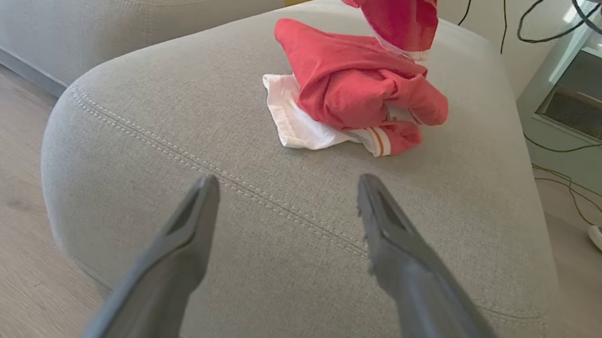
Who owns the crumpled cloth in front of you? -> I can't tell from the photo
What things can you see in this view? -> I can see my two gripper fingers, crumpled red and white cloth, a shiny red object, grey upholstered furniture, dark cables and a wood-look floor.
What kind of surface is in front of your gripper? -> A grey upholstered seat
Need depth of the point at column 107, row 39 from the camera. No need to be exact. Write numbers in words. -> Six hundred five millimetres
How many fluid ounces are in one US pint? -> 16 fluid ounces
